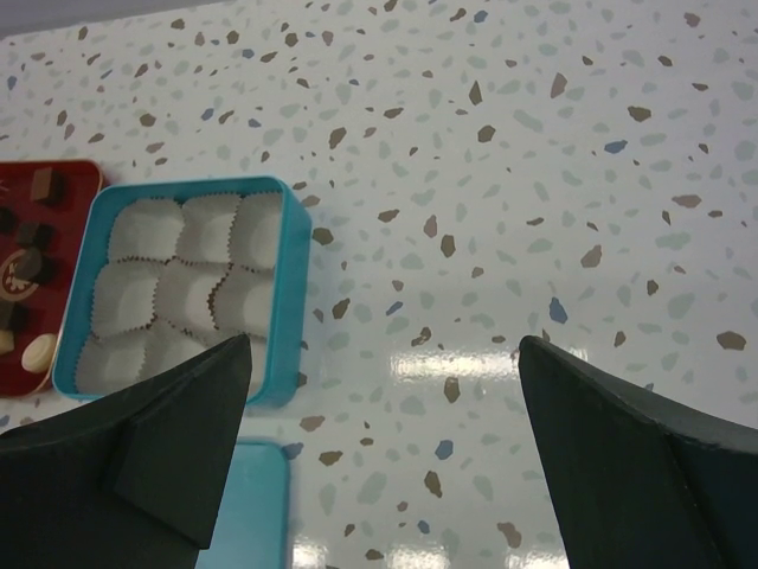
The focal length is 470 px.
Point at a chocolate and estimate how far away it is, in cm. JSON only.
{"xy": [49, 183], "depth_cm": 47.0}
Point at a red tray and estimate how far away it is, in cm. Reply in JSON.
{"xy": [43, 301], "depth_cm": 45.0}
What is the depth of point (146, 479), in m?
0.085
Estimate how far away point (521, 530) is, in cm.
32.6
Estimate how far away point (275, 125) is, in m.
0.463
